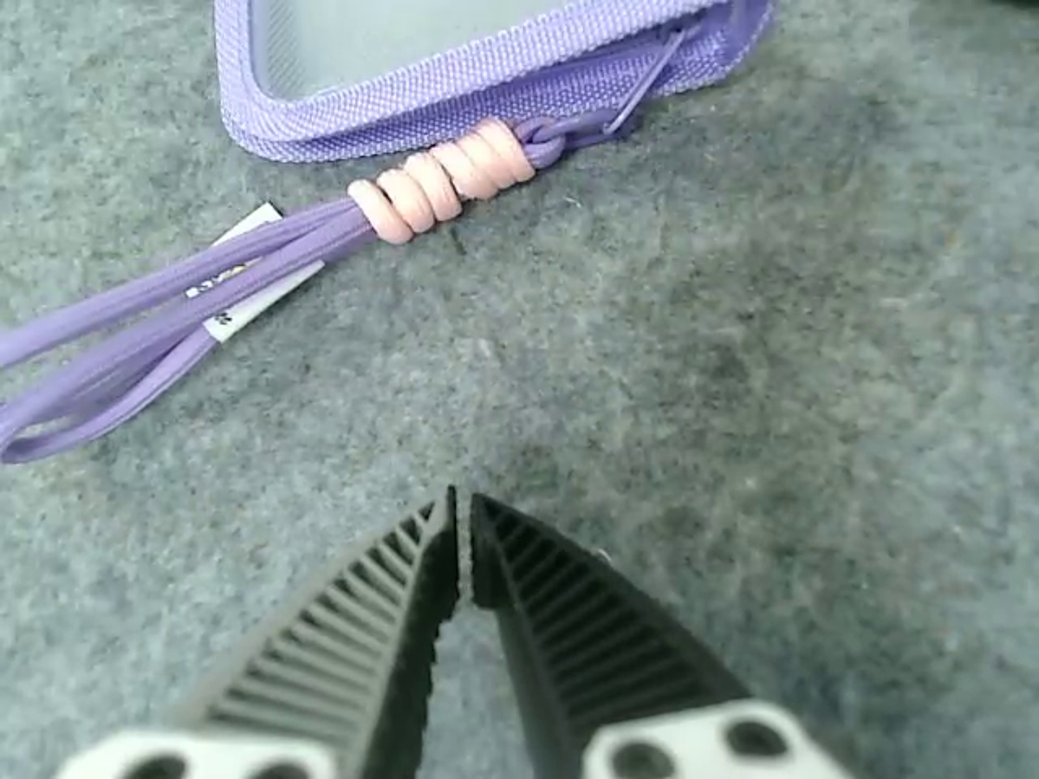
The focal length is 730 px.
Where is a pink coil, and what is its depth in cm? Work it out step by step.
Pixel: (447, 174)
Endpoints: (367, 218), (520, 144)
Span in the image = sqrt((520 - 367)^2 + (218 - 144)^2) = 170 px
True span ≈ 3.8 cm
Distance from the camera = focal length * true span / span in the image = 730 * 3.8 / 170 = 16.3 cm
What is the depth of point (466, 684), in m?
0.145
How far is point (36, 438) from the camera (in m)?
0.161
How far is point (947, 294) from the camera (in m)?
0.154
